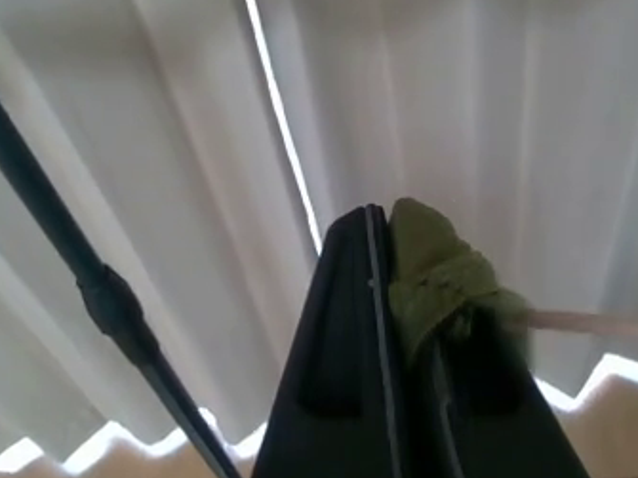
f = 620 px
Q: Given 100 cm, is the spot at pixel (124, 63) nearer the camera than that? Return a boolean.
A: true
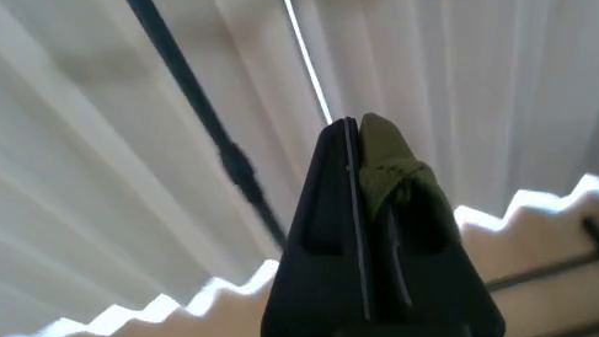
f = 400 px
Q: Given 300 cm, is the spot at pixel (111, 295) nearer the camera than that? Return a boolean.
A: true
